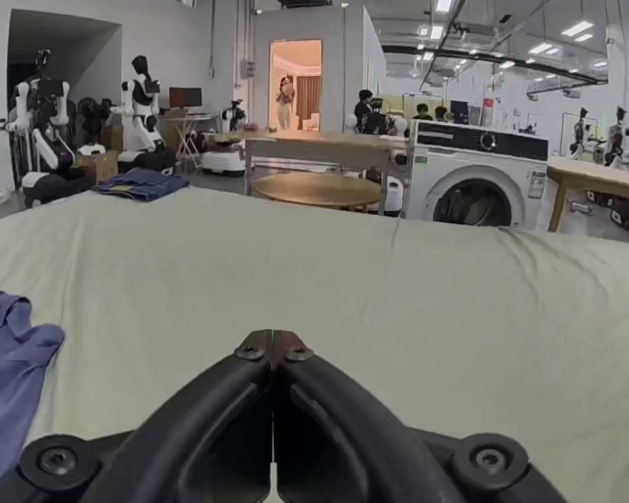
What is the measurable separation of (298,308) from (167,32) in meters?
5.943

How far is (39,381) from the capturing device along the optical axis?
0.761 ft

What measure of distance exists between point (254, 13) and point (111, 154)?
15.823ft

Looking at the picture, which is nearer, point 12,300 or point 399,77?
point 12,300

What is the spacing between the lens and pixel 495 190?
1.135 m

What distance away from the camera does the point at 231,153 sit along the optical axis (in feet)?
12.139

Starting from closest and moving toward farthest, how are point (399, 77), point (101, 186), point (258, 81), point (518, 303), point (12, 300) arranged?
1. point (12, 300)
2. point (518, 303)
3. point (101, 186)
4. point (258, 81)
5. point (399, 77)

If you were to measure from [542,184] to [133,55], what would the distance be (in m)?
5.396

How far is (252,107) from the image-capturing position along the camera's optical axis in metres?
6.021

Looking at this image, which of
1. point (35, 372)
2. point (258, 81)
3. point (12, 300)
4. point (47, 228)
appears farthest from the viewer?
point (258, 81)

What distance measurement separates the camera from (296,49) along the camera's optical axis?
18.659 feet

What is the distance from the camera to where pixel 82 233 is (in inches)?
22.33

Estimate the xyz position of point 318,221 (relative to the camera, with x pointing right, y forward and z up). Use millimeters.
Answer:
(12, 802, 76)

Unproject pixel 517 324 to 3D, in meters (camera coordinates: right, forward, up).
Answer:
(0.313, 0.416, -0.123)

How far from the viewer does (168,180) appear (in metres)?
0.956

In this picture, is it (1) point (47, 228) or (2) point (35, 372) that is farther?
(1) point (47, 228)

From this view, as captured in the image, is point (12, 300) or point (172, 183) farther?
point (172, 183)

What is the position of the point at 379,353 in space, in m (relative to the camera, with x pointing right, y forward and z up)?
(0.082, 0.374, -0.127)

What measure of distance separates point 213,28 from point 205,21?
0.268 m

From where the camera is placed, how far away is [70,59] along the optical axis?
3.577 m

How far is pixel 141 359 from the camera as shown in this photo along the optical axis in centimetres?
31.0

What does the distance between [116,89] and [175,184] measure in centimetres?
438.1

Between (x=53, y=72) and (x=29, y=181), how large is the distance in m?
4.083
